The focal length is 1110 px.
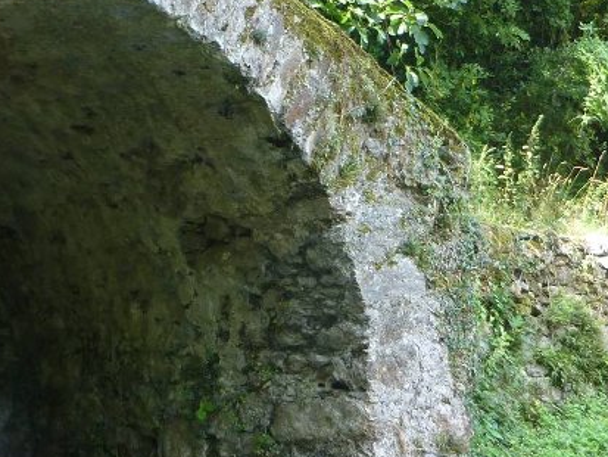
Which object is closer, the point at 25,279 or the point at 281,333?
the point at 281,333

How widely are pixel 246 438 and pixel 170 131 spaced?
1.58 m

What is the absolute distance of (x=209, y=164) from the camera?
5.33 m

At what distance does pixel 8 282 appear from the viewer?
6.99m

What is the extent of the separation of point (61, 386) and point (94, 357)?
1.50ft

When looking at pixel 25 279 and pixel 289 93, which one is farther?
pixel 25 279

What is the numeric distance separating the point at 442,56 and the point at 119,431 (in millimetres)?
6156

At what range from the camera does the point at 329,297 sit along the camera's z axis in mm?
5331

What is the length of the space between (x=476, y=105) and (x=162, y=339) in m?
5.66

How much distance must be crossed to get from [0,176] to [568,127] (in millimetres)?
6544

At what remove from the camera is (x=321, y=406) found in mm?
5331

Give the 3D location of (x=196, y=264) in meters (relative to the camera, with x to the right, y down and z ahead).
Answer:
(-0.56, 0.19, 5.76)

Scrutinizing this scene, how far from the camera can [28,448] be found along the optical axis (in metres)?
7.07

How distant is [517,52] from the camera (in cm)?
1146

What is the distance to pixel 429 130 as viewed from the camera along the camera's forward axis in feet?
19.2

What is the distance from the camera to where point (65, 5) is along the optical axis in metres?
4.69

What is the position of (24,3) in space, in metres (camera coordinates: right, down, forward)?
(-1.17, -0.93, 4.69)

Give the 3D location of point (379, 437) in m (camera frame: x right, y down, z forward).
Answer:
(0.36, 0.99, 5.25)

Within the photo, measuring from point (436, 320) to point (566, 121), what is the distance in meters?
5.94

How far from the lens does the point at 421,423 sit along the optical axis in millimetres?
5508
